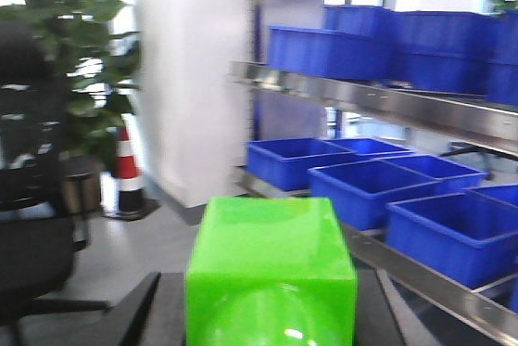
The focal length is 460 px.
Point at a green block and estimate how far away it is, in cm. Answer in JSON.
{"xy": [270, 248], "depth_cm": 9.2}
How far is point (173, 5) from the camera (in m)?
2.102
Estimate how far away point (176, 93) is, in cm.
222.5
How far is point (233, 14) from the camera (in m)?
2.195
